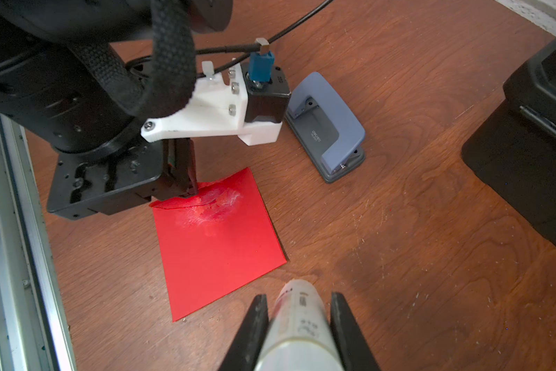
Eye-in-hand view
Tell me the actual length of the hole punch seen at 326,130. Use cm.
Approx. 10.9 centimetres.
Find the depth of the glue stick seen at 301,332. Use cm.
Approx. 6.2 centimetres.
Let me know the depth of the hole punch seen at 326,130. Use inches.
Approx. 10.8 inches.
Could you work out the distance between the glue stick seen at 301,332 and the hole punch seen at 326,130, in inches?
Approx. 9.2 inches.
